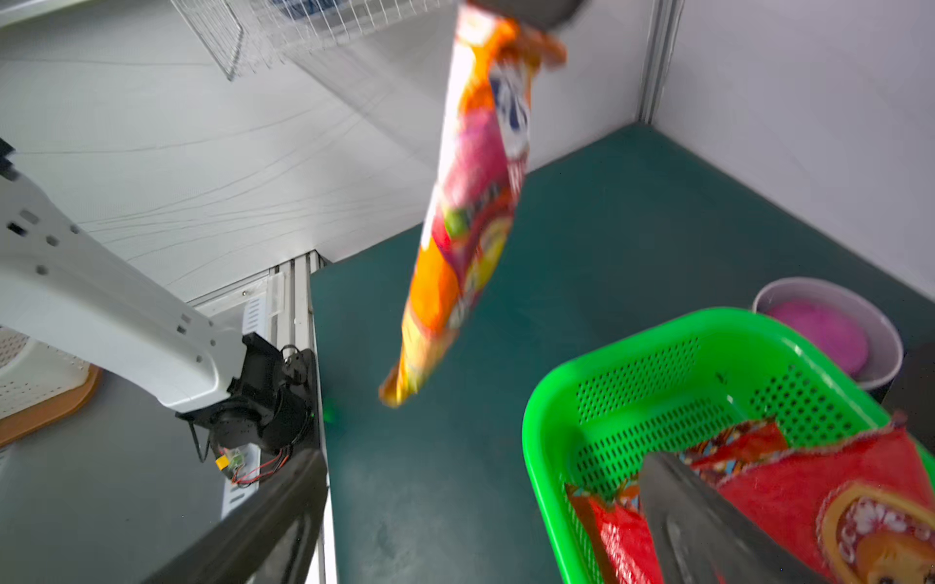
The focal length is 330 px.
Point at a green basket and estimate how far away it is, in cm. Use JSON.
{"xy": [722, 368], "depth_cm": 34.9}
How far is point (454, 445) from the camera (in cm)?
38.4
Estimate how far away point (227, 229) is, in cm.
55.1
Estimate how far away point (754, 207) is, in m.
0.52
